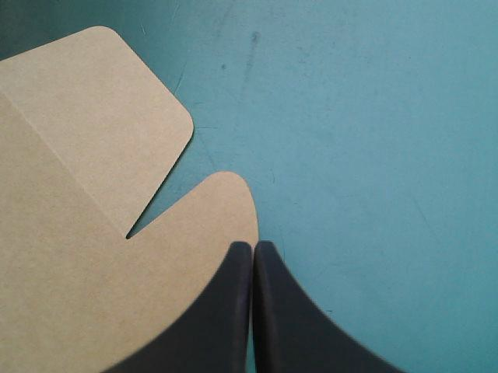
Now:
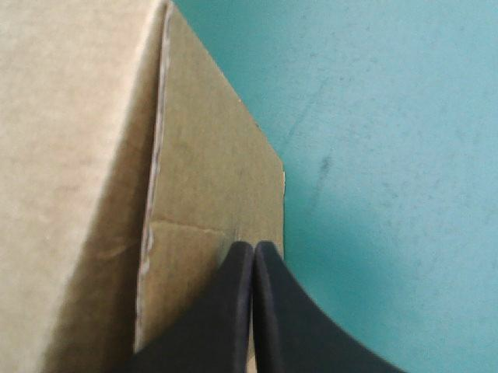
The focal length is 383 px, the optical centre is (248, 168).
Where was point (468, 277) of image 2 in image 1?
[361, 104]
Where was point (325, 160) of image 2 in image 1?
[254, 34]
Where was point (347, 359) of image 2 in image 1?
on the gripper
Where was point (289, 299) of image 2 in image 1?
on the gripper
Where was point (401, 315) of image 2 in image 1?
[320, 136]
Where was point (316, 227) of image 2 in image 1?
[252, 84]
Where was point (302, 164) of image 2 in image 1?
[236, 39]
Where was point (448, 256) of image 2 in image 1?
[346, 92]
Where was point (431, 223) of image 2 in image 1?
[333, 71]
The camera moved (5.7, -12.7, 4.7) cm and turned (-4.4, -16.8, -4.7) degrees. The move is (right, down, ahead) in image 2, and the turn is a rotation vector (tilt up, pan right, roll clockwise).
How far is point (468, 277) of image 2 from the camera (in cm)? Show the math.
In image 1: (361, 104)
Lens distortion: small
With the camera's turn undone = (361, 104) rotated by (4.4, 16.8, 4.7) degrees = (510, 77)
Parallax in y = 77 − 277 = -200 px
Pixels from centre = 77 − 168 = -91 px
Depth = (focal length × move down − pixels from centre × move ahead) ÷ parallax = (383 × (-12.7) − (-91) × 4.7) ÷ (-200) = (-4864.1 − (-427.7)) ÷ (-200) = -4436.4 ÷ (-200) = 22.2 cm
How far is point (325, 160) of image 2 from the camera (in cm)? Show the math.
In image 1: (254, 34)
Lens distortion: small
With the camera's turn undone = (254, 34) rotated by (4.4, 16.8, 4.7) degrees = (386, -3)
Parallax in y = -3 − 160 = -163 px
Pixels from centre = -3 − 168 = -171 px
Depth = (focal length × move down − pixels from centre × move ahead) ÷ parallax = (383 × (-12.7) − (-171) × 4.7) ÷ (-163) = (-4864.1 − (-803.7)) ÷ (-163) = -4060.4 ÷ (-163) = 24.9 cm
